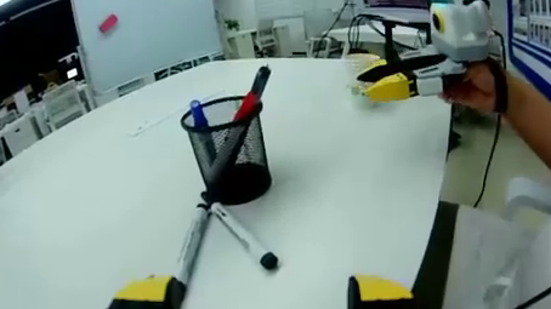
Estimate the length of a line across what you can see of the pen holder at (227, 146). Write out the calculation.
Physical span ≈ 12.8 cm
Edge pixels: (215, 99), (252, 199)
Span in the image = sqrt((252 - 215)^2 + (199 - 99)^2) = 107 px
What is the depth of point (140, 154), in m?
0.438
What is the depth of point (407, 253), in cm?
18.2
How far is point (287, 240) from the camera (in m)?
0.224
